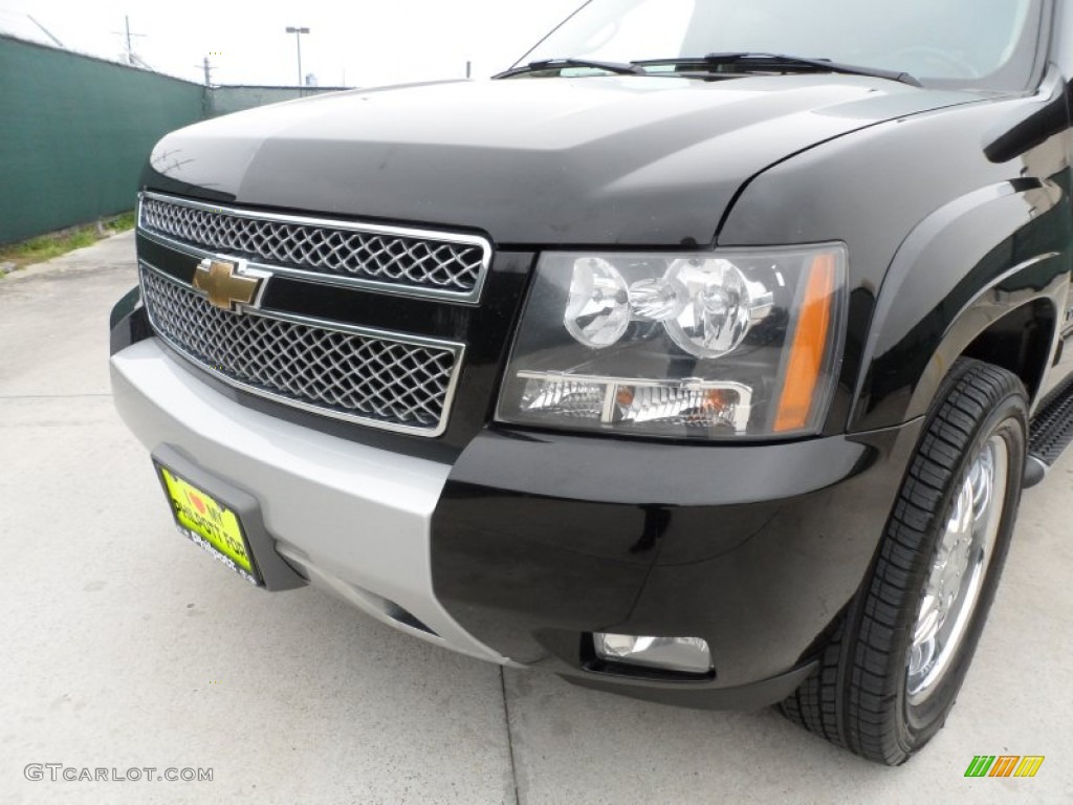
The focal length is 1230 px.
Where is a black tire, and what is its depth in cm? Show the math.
Position in the image: (902, 575)
Edge pixels: (851, 749), (995, 369)
Size in the image = √((995 - 851)² + (749 - 369)²) = 406 px
True size ≈ 67.4 cm
Distance = focal length · true size / size in the image = 1230 · 67.4 / 406 = 204.2 cm
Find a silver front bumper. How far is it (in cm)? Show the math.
Position in the image: (305, 493)
Edge pixels: (115, 354), (507, 660)
Size in the image = √((507 - 115)² + (660 - 354)²) = 497 px
True size ≈ 80.8 cm
Distance = focal length · true size / size in the image = 1230 · 80.8 / 497 = 200.0 cm
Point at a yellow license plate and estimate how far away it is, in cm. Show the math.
Position in the image: (210, 525)
Edge pixels: (157, 464), (260, 582)
Size in the image = √((260 - 157)² + (582 - 464)²) = 157 px
True size ≈ 28.3 cm
Distance = focal length · true size / size in the image = 1230 · 28.3 / 157 = 221.7 cm
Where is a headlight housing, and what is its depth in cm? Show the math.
Position in the image: (680, 344)
Edge pixels: (509, 360), (841, 327)
Size in the image = √((841 - 509)² + (360 - 327)²) = 334 px
True size ≈ 48.6 cm
Distance = focal length · true size / size in the image = 1230 · 48.6 / 334 = 179.0 cm
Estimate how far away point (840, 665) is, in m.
2.04
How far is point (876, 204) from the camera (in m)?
1.82
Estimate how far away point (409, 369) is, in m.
1.94
